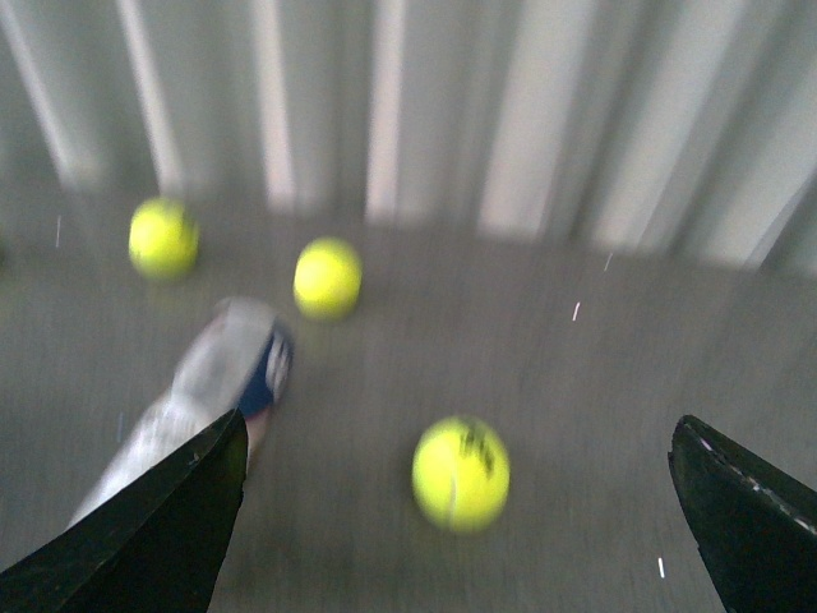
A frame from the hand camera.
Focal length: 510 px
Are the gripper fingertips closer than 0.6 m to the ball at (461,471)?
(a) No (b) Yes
b
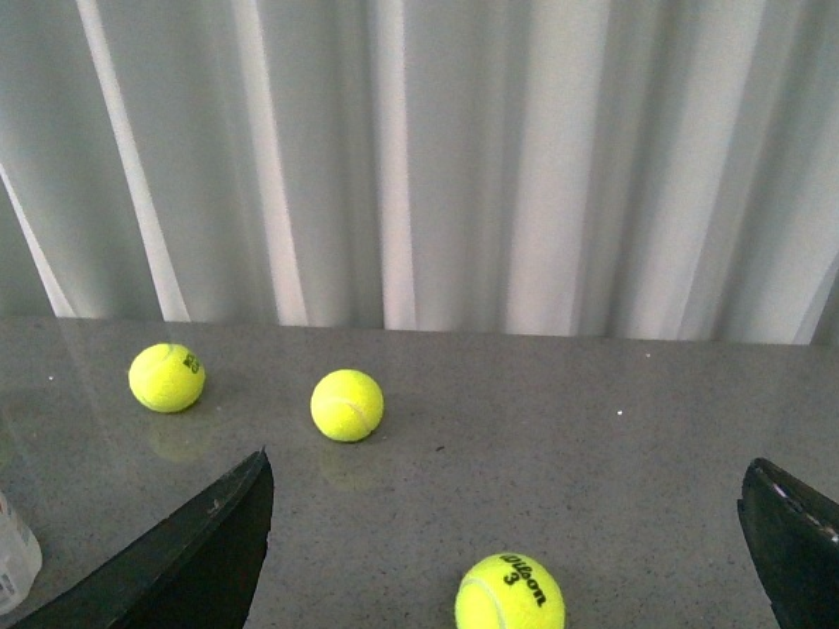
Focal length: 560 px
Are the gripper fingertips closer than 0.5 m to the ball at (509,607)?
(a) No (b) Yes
b
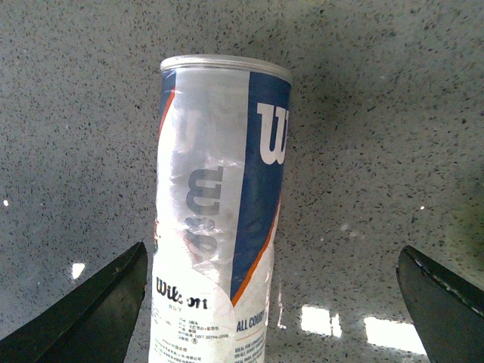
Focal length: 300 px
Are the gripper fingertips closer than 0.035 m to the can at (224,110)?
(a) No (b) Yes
a
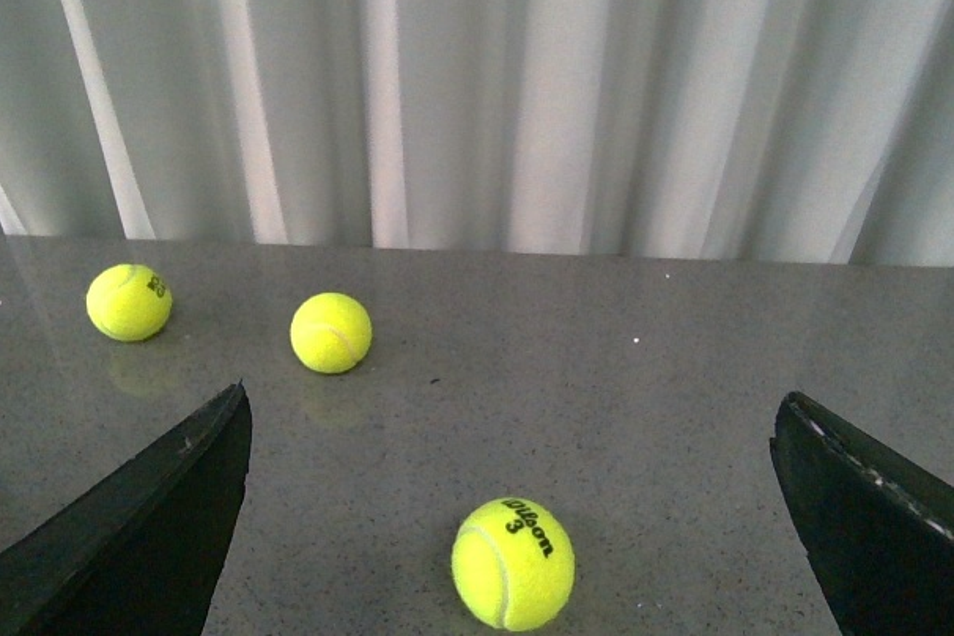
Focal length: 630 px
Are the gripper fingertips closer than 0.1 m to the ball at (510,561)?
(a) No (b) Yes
a
